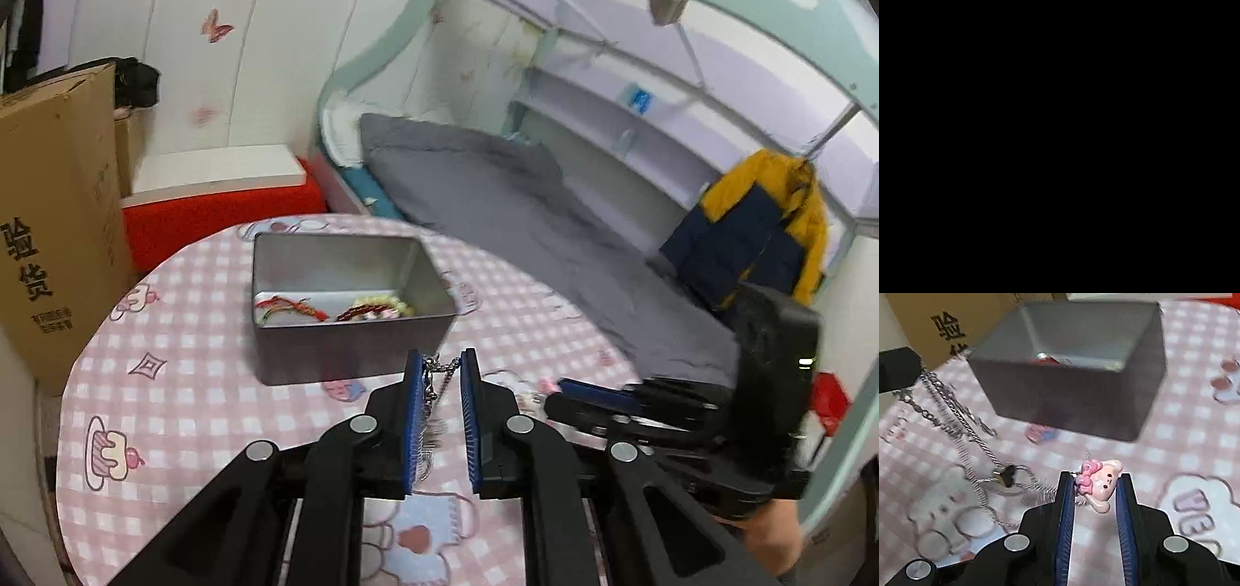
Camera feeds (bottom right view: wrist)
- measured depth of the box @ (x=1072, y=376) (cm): 20.5
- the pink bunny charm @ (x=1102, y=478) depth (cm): 13.0
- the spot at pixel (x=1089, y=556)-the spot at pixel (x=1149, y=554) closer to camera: spot at pixel (x=1149, y=554)
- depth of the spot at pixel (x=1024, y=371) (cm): 22.7
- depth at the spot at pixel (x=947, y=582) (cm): 7.5
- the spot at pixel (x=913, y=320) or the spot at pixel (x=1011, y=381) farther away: spot at pixel (x=913, y=320)
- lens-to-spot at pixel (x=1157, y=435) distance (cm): 22.8
